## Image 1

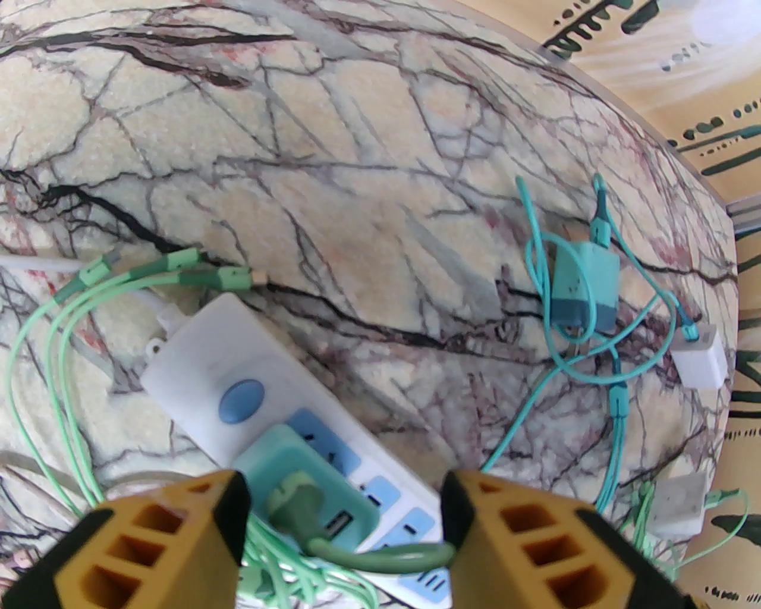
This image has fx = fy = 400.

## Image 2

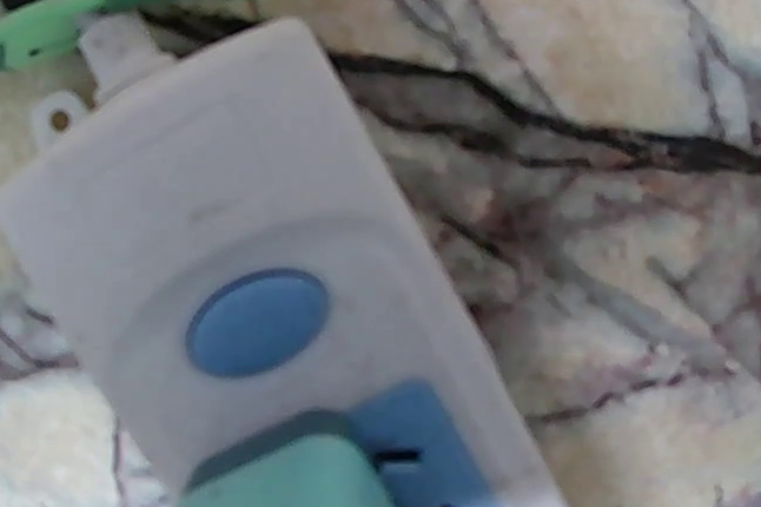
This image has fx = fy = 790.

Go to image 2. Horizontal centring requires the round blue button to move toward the right.
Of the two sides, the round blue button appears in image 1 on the left.
